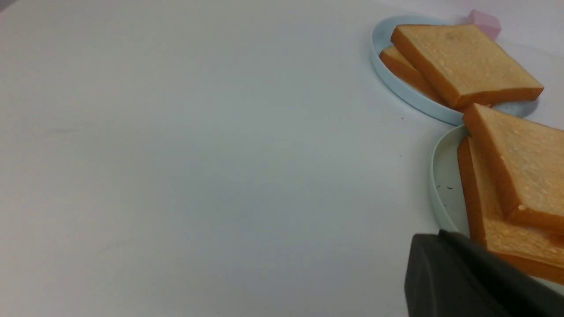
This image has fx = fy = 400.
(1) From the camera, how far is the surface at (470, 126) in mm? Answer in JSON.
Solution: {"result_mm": 330}
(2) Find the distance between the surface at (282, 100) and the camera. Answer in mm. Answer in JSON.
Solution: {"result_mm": 345}
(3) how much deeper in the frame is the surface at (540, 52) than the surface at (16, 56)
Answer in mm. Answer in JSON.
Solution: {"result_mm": 239}
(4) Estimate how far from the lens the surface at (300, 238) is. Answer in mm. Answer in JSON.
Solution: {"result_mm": 253}
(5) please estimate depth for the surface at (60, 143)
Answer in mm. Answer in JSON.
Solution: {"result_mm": 261}
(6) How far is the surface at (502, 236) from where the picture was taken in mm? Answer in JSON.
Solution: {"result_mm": 268}
